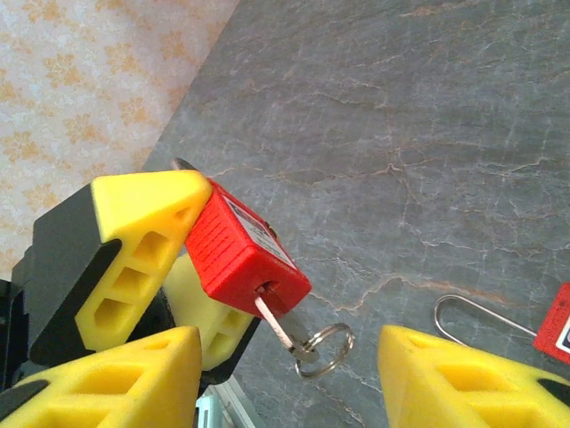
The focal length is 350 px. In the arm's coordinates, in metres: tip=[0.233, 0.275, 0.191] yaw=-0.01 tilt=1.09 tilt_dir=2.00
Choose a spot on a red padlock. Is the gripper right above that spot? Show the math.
Red padlock: pixel (242, 263)
Going straight down, the gripper lands at: (466, 368)
Offset right in the picture ~ -0.008 m
Offset up in the picture ~ 0.021 m
Picture right, in the arm's axes = (cos(yaw), sin(yaw)) = (cos(-0.01), sin(-0.01)) = (1.000, -0.010)
Picture up, in the arm's axes = (-sin(yaw), cos(yaw)) = (0.010, 1.000)
Move = offset right * picture right + offset up * picture up = -0.008 * (1.000, -0.010) + 0.021 * (0.010, 1.000) = (-0.008, 0.021) m
New position = tip + move = (0.233, 0.275) + (-0.008, 0.021) = (0.225, 0.296) m
Length of the move = sqrt((-0.008)**2 + 0.021**2) = 0.022 m
Lined up (within 0.02 m)? 0.022 >= 0.02, so no
